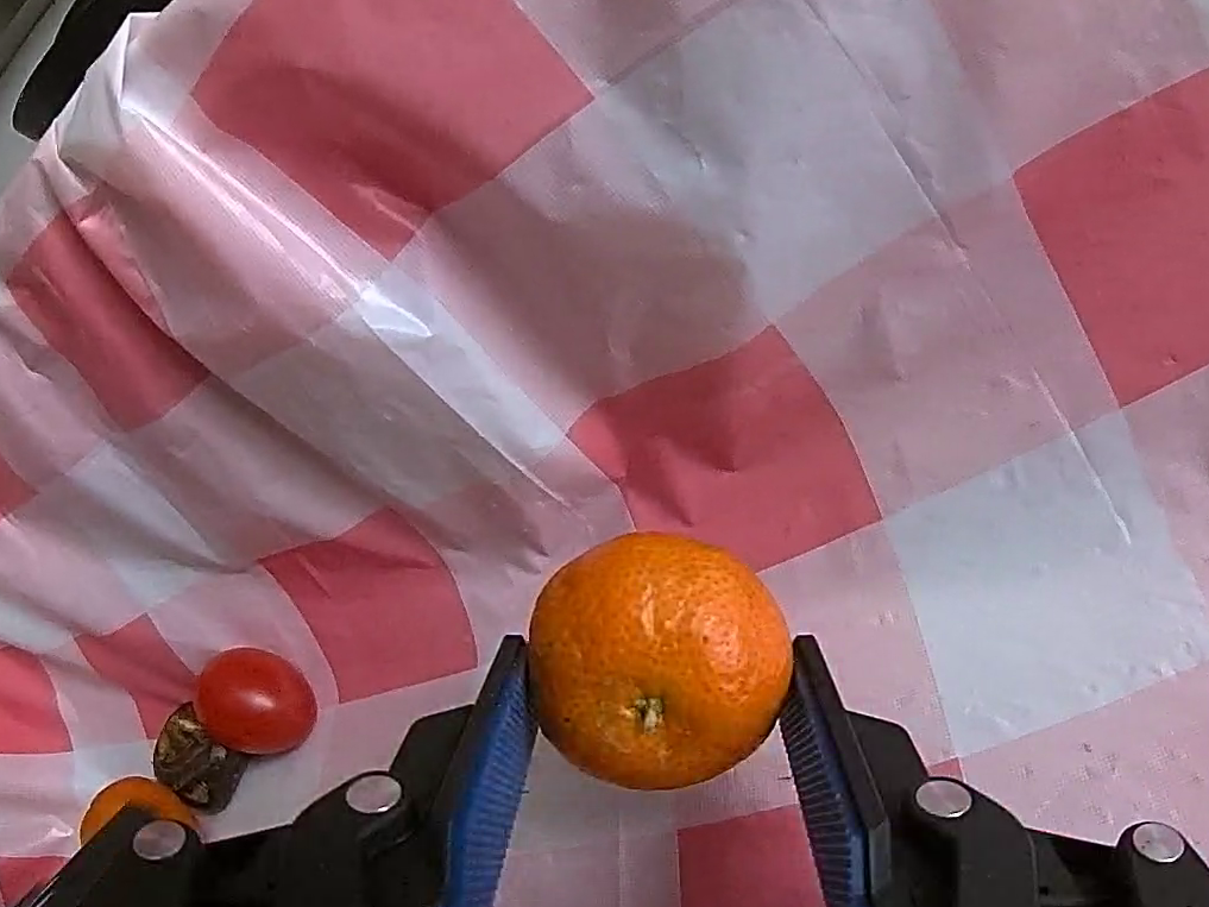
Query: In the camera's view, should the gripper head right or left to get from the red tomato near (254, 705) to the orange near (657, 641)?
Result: right
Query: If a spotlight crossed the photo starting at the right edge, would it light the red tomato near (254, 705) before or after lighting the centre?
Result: after
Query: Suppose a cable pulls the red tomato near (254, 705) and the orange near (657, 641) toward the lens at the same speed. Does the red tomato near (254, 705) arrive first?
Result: no
